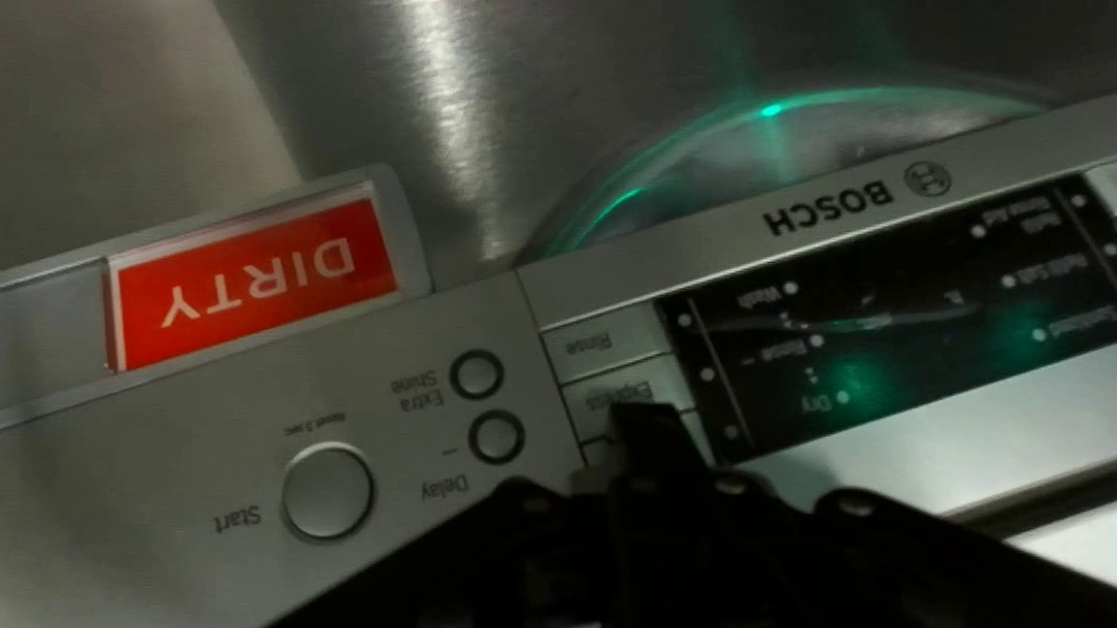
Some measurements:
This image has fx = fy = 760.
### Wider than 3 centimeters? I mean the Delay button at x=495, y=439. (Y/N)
N

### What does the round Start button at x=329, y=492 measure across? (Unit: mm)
Just about 22 millimeters.

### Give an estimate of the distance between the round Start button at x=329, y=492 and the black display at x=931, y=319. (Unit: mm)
About 152 millimeters.

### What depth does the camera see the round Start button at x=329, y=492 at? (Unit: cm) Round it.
Somewhere near 18 centimeters.

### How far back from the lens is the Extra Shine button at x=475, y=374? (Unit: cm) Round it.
18 centimeters, roughly.

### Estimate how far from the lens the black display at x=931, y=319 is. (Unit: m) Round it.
I'd estimate 0.19 meters.

